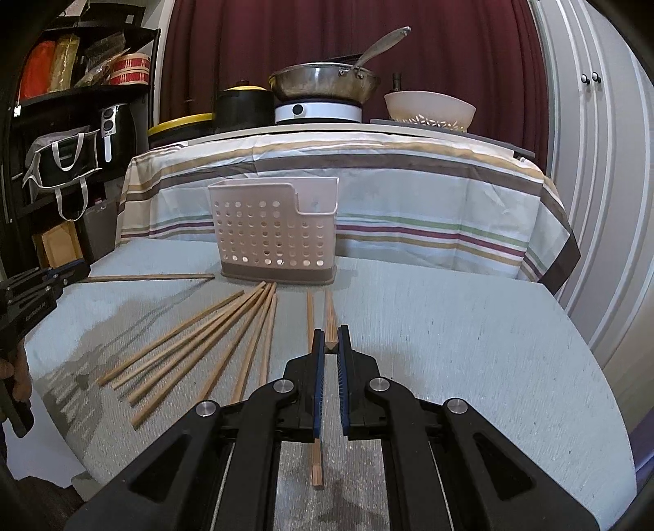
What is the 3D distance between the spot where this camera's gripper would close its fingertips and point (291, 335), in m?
0.148

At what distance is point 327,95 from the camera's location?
516mm

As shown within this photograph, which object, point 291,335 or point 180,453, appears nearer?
point 180,453

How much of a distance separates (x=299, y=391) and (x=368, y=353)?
0.184 m

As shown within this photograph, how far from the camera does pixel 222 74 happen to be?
0.820 meters

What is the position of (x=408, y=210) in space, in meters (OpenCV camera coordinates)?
(0.155, -0.128, 0.467)

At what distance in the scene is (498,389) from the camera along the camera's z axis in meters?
0.189

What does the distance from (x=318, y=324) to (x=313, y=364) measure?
20.1cm

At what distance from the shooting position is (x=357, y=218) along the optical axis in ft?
1.649

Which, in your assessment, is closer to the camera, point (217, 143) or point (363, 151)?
point (363, 151)

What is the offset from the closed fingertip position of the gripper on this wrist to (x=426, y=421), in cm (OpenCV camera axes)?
(2.7, 0.6, -6.9)

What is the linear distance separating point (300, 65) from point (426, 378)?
67.9 centimetres

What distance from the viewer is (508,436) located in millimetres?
141

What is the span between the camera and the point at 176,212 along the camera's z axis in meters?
0.618

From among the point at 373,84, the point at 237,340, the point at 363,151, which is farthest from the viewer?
the point at 373,84

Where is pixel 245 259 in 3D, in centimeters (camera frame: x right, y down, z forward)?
(-12.7, -2.4, 36.3)

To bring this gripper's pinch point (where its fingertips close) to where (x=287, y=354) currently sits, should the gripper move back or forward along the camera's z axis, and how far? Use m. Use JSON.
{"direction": "forward", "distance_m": 0.114}

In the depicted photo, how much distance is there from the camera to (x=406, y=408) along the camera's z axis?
6.1cm

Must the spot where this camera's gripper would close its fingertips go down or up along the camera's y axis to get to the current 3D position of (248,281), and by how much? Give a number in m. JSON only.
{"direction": "up", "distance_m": 0.028}

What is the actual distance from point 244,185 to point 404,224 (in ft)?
1.051

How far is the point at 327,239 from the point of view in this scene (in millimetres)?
338

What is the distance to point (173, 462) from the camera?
0.132 ft

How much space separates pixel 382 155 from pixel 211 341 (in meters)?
0.419

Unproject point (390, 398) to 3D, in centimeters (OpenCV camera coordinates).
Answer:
(1.8, 3.6, 6.5)

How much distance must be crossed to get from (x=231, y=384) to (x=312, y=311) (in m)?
0.136

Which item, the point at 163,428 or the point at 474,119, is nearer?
the point at 163,428

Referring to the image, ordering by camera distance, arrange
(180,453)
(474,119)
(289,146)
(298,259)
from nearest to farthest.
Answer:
(180,453) < (298,259) < (289,146) < (474,119)
